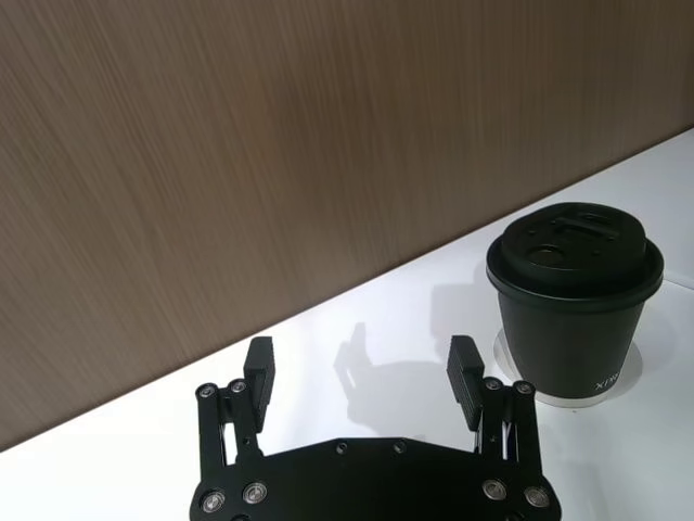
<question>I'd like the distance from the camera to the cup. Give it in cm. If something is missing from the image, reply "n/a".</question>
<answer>The cup is at a depth of 20.7 centimeters.</answer>
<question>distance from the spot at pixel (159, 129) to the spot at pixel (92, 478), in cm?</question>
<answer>The distance of the spot at pixel (159, 129) from the spot at pixel (92, 478) is about 24.1 centimeters.</answer>
